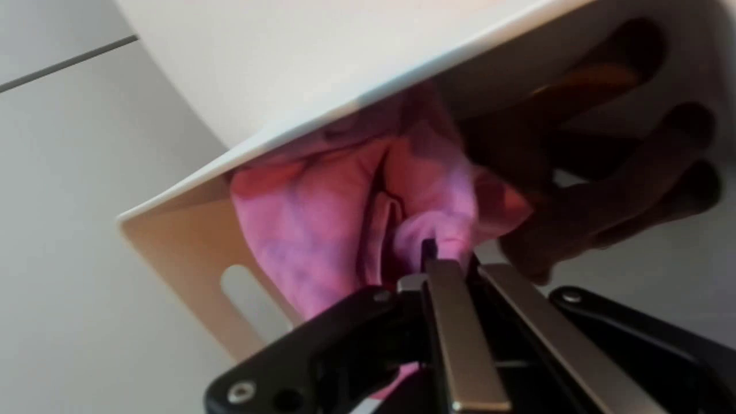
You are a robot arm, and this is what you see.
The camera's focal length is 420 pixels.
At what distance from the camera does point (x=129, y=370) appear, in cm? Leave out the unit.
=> 52.7
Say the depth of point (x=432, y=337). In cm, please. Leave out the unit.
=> 10.0
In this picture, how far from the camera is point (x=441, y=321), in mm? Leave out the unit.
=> 100
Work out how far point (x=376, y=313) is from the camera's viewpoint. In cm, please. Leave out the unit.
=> 10.8
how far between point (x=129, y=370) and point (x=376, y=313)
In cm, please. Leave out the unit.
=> 54.5
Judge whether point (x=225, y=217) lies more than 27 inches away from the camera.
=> No
